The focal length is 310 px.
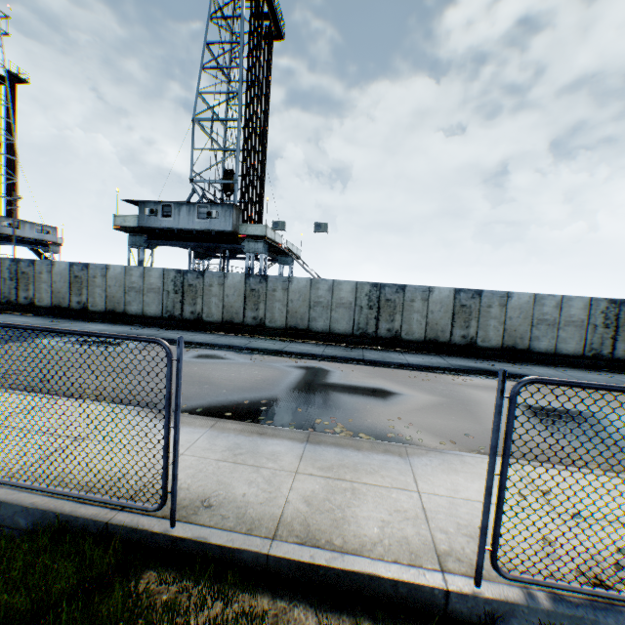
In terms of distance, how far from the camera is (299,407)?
802cm

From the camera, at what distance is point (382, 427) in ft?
23.7

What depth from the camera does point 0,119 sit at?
34969 mm

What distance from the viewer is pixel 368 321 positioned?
53.9ft

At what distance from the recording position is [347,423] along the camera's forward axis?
7285mm

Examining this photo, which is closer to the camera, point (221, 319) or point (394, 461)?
point (394, 461)

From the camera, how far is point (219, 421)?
21.1 ft

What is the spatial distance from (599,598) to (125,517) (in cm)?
513

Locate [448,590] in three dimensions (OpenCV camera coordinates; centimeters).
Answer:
(135, 275, 309)

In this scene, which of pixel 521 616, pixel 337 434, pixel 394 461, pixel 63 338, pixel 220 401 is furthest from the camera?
pixel 63 338

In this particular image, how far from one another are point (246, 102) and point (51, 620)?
1191 inches

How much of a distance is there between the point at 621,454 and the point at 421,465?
5.00 metres

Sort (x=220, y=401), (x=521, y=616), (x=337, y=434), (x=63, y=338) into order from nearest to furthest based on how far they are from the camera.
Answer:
(x=521, y=616) < (x=337, y=434) < (x=220, y=401) < (x=63, y=338)

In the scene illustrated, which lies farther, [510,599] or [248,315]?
[248,315]

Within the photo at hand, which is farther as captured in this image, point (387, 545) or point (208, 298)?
point (208, 298)

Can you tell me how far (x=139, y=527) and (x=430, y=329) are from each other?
14870 millimetres

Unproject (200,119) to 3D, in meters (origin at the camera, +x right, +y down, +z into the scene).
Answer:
(-8.82, -15.22, 24.66)

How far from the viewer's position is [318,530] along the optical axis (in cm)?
372

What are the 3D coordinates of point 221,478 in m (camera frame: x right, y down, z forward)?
(-1.34, 2.43, 4.59)

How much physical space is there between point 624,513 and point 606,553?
136 centimetres

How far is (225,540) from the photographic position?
11.4ft

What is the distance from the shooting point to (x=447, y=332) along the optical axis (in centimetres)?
1588

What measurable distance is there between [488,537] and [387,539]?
4.21 feet
